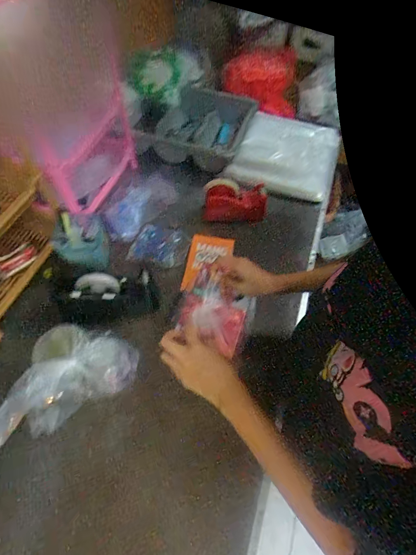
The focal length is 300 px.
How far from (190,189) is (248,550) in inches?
29.35

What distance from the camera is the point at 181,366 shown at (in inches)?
17.34

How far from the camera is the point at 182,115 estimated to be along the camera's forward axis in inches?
38.84

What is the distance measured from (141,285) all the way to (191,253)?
153 millimetres

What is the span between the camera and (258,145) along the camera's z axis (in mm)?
846

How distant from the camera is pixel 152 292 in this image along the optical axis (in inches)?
25.35

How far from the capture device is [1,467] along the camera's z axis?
1.664ft

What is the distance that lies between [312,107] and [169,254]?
0.689 metres

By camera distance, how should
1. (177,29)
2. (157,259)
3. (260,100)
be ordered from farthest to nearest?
(260,100) > (177,29) > (157,259)

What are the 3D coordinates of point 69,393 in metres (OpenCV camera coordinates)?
(-0.214, 0.179, 0.470)

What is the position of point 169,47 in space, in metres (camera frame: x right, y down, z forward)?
(-0.112, -0.662, 0.878)

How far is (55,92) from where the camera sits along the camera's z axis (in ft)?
1.968

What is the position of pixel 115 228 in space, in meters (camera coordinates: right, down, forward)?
(-0.222, -0.117, 0.730)

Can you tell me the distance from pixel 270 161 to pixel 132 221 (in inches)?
16.52

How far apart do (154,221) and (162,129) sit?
0.312 m

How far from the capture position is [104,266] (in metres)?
0.725

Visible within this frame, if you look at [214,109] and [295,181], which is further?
[214,109]

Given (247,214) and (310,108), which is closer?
(247,214)

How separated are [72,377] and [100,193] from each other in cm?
47.7

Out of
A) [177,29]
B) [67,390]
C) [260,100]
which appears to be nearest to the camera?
[67,390]

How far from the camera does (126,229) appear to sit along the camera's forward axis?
74.4 cm

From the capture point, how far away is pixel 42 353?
0.525 m

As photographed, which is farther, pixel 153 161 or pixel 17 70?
pixel 153 161
